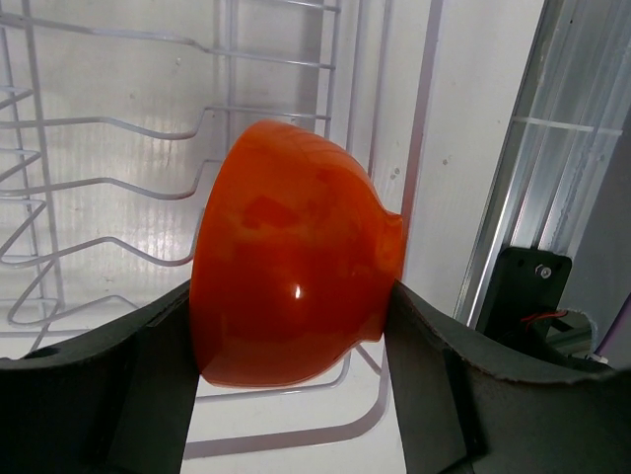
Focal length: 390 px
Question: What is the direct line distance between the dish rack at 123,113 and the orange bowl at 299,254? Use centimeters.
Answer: 18.0 centimeters

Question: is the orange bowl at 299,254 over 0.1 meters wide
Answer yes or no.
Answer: No

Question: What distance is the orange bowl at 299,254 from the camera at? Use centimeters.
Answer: 11.4 centimeters

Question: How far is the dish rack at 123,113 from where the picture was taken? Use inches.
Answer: 9.1 inches

